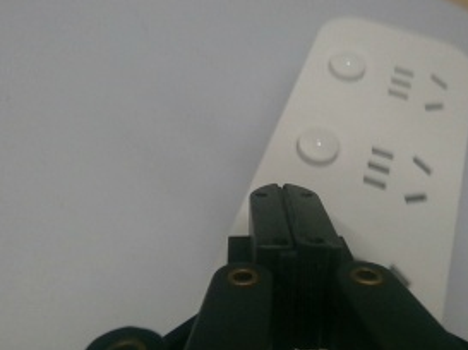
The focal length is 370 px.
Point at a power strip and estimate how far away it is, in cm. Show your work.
Position in the image: (367, 144)
Edges: (285, 110), (460, 189)
Span in the image = √((460 − 285)² + (189 − 110)²) = 192 px
True span ≈ 6.6 cm
Depth = focal length × true span / span in the image = 370 × 6.6 / 192 = 12.7 cm
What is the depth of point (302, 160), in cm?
12.7
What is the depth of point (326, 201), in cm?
12.0
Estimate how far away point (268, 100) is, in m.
0.175
